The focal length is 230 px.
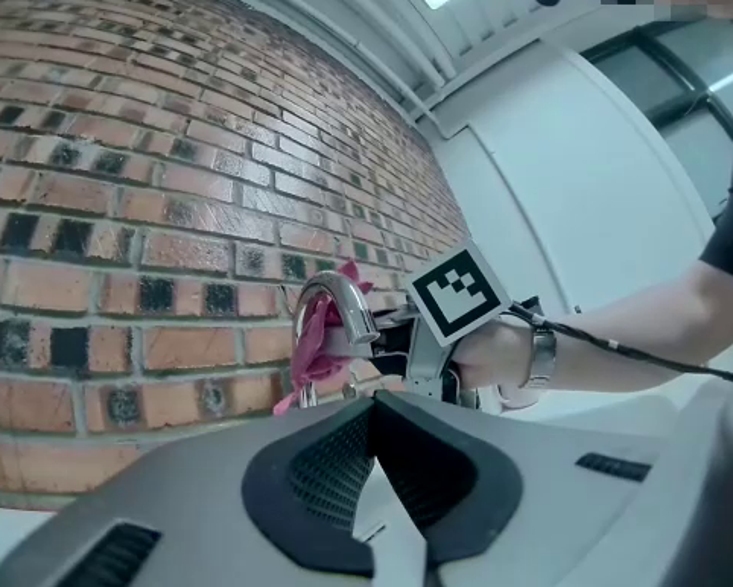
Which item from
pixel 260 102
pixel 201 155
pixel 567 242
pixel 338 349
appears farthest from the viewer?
pixel 567 242

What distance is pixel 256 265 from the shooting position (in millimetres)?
324

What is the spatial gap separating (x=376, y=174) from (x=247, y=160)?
0.466 metres

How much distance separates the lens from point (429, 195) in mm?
1089

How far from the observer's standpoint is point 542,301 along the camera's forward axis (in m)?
1.181

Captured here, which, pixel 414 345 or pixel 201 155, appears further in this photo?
pixel 201 155

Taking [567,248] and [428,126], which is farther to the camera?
[428,126]

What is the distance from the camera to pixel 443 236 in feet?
3.290

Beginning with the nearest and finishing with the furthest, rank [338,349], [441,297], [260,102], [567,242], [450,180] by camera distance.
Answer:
[441,297] < [338,349] < [260,102] < [567,242] < [450,180]

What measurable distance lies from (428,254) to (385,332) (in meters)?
0.652

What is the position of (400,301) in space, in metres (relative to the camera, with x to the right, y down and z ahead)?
(0.086, 0.021, 0.572)

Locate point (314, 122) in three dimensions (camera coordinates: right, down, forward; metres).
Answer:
(-0.153, -0.490, 0.554)

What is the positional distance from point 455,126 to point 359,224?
5.564ft

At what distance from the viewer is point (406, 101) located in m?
1.602

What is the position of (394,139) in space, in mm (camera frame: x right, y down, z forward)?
(141, -786, 1022)

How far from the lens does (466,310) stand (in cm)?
16.7

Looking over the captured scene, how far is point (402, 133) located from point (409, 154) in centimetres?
21.5

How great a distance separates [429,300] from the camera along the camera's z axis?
0.575ft

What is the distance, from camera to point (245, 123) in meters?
0.373

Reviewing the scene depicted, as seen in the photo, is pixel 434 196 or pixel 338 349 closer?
pixel 338 349

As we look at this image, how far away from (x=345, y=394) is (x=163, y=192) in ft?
1.341

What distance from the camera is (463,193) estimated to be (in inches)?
60.13

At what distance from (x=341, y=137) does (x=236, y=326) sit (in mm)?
648
